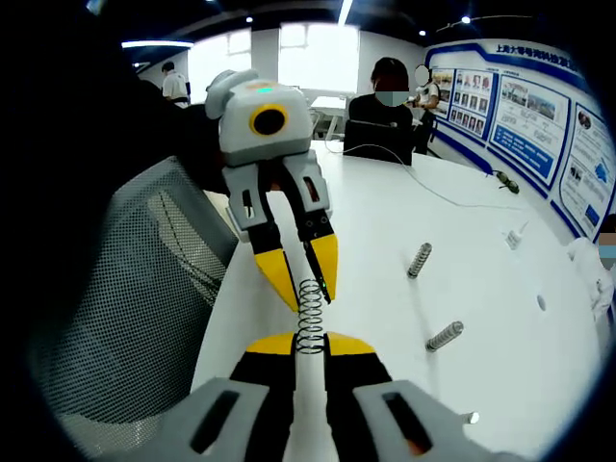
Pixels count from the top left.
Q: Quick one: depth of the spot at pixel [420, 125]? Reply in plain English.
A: I'd estimate 1730 mm.
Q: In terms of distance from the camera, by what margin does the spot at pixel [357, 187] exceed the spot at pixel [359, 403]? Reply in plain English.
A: Estimated 388 mm.
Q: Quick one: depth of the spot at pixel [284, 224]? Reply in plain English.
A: I'd estimate 331 mm.
